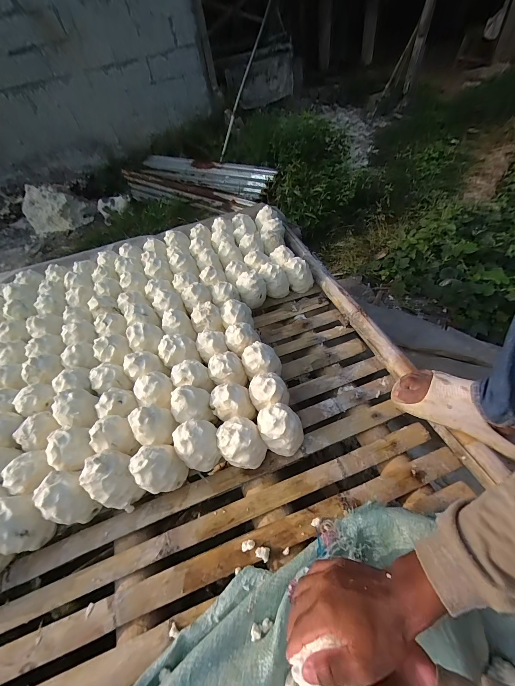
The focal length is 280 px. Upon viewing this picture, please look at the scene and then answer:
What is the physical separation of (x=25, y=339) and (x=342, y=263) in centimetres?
202.9

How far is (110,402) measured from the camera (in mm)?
580

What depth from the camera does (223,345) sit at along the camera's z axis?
673 millimetres

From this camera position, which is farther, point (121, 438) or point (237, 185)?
point (237, 185)

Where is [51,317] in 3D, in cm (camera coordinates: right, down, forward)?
(-58.4, -7.3, 78.0)

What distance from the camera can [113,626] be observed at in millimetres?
436

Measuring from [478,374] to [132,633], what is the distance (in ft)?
3.805

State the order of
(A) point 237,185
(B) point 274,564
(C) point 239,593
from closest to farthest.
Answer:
(C) point 239,593 < (B) point 274,564 < (A) point 237,185

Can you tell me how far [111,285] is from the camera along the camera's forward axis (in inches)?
32.90

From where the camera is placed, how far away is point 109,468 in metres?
0.478

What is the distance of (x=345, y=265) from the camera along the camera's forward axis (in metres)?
2.079

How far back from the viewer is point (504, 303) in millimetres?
1420

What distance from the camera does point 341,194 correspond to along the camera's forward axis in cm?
232.5

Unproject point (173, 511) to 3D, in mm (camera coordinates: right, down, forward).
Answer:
(-161, 321, 526)

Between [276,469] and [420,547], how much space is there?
1.007 feet

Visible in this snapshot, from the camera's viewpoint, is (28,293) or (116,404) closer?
(116,404)

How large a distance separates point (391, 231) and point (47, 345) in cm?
235.9

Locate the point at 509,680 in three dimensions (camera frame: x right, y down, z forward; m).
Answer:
(0.323, 0.434, 0.354)

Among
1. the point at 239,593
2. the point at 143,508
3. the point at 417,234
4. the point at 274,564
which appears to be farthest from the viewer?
the point at 417,234

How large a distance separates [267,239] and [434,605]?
913 millimetres

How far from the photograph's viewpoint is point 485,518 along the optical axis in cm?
27.6

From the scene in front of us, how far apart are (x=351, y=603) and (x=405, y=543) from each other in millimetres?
176

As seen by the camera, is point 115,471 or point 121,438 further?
point 121,438
